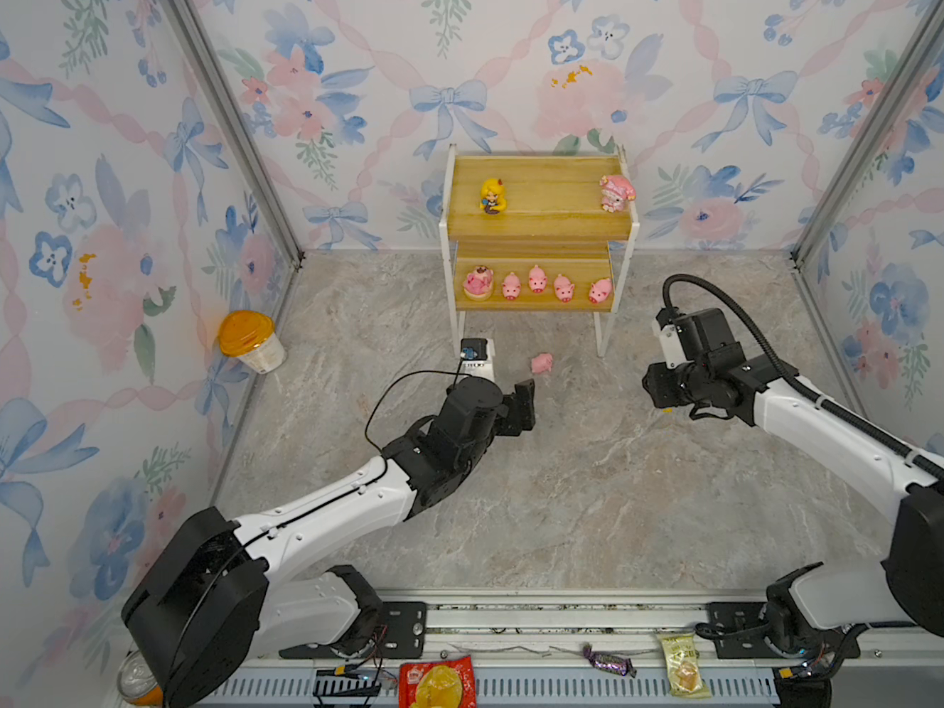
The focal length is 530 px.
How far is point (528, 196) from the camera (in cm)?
83.4
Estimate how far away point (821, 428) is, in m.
0.532
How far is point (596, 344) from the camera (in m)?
1.077
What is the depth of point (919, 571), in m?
0.441
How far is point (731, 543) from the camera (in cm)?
84.0
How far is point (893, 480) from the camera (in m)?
0.464
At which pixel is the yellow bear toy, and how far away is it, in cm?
(492, 189), 78.7 cm
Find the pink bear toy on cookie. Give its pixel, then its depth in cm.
(478, 284), 92.4 cm
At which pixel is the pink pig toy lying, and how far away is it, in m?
(564, 289), 0.928 m
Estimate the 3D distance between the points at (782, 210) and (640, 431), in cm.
62.2
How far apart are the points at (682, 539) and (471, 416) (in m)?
0.461
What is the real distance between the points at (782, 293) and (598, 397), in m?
0.501
